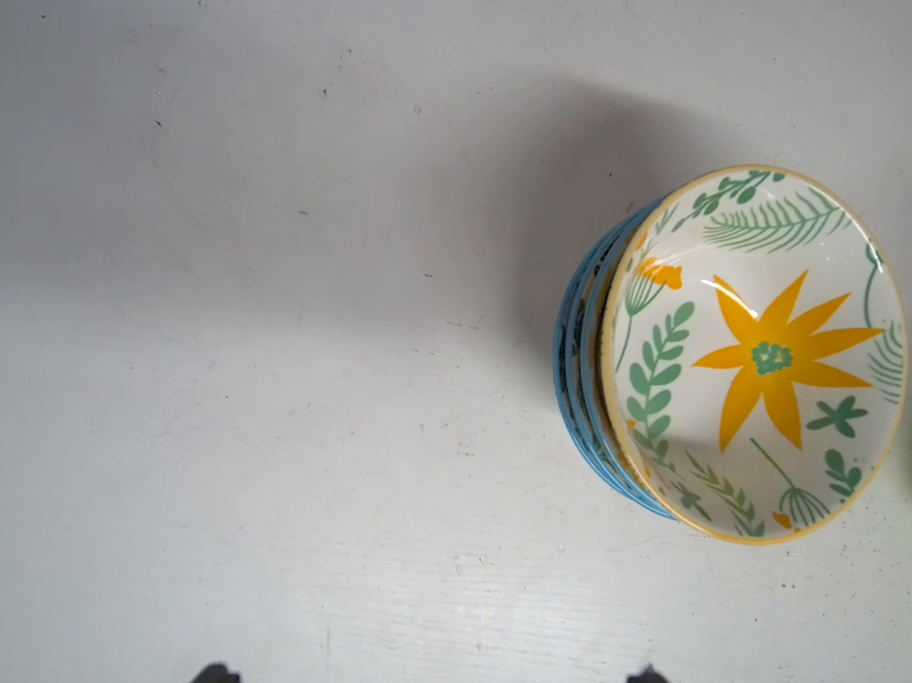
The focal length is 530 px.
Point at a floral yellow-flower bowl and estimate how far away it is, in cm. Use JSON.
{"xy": [752, 344], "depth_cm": 22.7}
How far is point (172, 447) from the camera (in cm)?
23.4
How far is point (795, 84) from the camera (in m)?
0.28
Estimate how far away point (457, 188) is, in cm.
25.3
